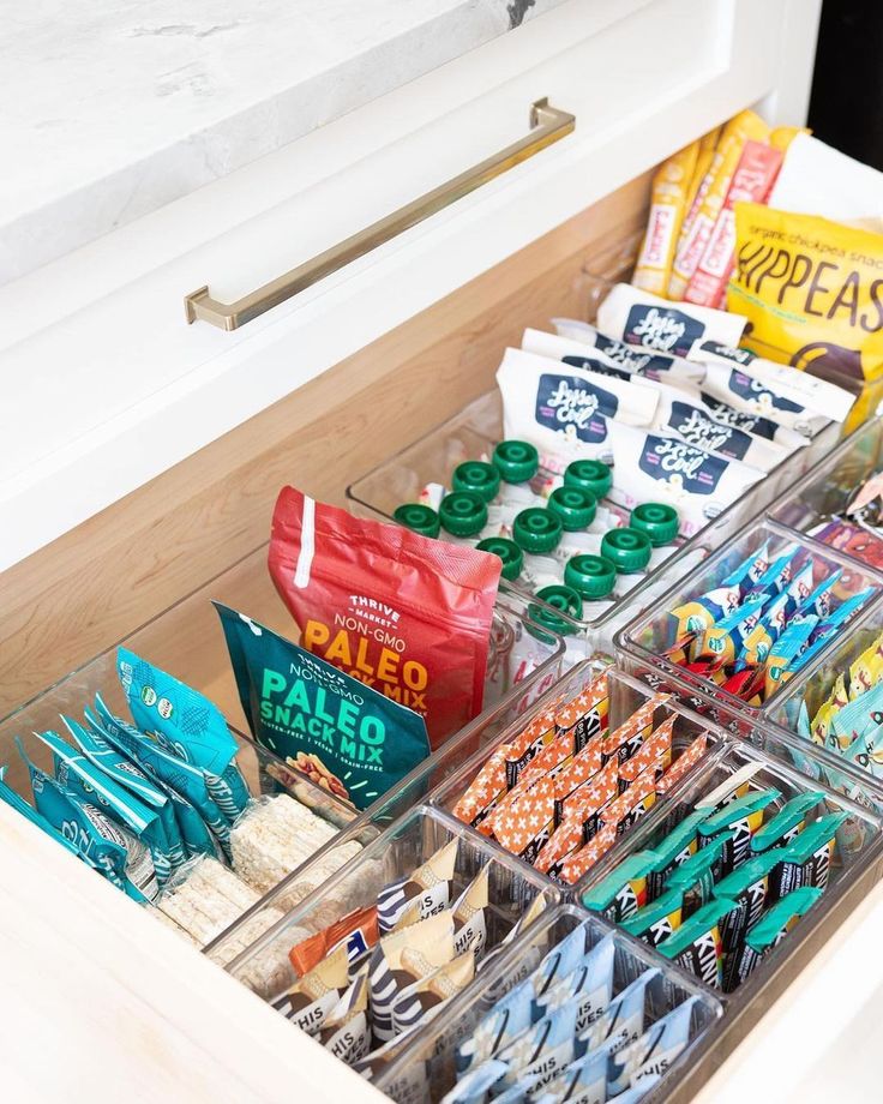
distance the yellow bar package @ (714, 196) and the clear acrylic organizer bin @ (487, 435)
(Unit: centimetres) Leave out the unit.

26.1

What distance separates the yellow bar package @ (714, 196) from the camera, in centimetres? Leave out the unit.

167.4

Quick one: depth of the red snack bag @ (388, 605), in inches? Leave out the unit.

53.3

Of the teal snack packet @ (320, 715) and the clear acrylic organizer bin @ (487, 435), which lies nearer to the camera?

teal snack packet

